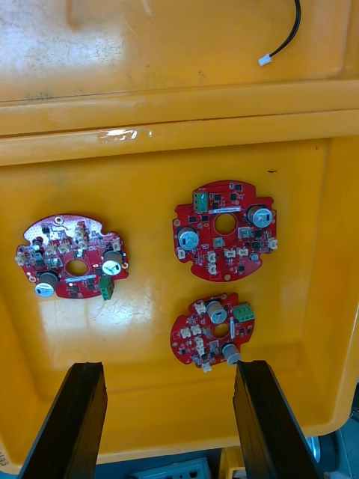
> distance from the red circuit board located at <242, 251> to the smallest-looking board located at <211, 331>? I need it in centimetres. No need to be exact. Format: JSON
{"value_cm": 9}
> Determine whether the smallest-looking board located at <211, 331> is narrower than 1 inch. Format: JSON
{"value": false}
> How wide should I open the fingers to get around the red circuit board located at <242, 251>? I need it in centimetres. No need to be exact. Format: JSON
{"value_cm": 9}
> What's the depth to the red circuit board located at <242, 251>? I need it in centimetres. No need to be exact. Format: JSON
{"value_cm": 26}
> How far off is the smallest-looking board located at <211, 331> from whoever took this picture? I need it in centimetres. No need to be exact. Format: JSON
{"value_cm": 30}
